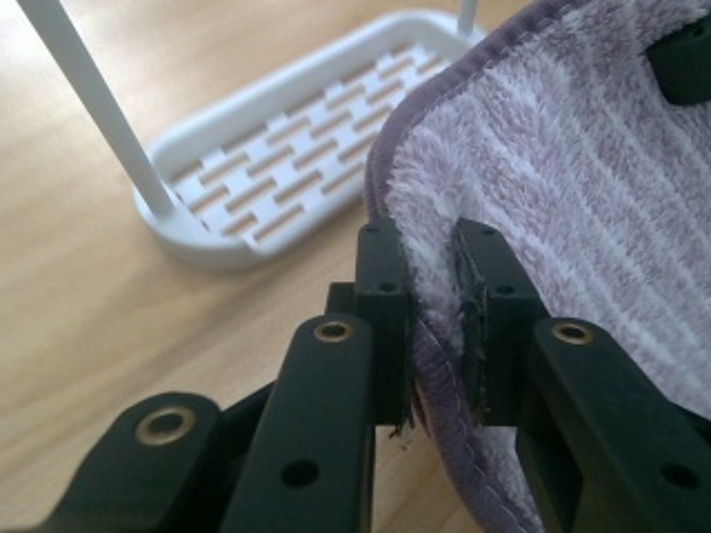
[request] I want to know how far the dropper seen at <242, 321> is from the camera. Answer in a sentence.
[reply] I don't see any dropper in this image.
